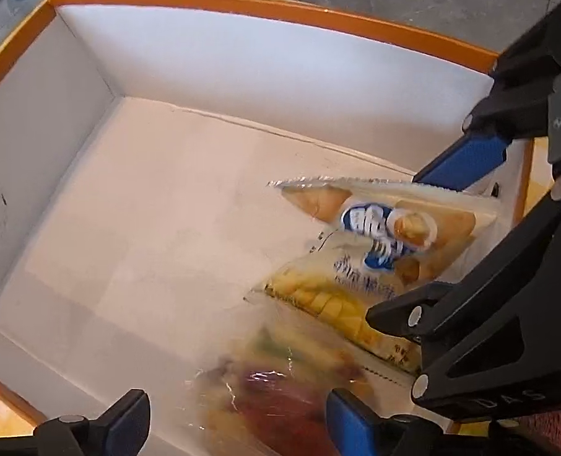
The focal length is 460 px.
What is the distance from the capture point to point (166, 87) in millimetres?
308

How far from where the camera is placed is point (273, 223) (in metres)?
0.265

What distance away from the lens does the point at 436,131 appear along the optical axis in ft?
0.789

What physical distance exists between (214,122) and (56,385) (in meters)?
0.194

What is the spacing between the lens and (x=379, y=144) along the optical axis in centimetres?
27.2

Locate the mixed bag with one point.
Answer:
(273, 408)

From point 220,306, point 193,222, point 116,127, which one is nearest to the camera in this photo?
point 220,306

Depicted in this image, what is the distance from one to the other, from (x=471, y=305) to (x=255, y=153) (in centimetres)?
20.4

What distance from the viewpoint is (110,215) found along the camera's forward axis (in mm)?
283

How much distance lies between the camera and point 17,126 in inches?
10.34

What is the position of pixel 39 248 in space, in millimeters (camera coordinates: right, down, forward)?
(-162, 10, 282)

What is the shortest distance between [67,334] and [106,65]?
191mm

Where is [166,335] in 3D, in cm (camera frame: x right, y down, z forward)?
(-6.2, 5.9, 24.4)

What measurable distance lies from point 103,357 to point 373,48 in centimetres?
22.0

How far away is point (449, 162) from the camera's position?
0.598 ft

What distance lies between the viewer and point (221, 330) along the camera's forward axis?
0.790ft

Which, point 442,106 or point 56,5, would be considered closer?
point 442,106

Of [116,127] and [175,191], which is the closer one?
[175,191]
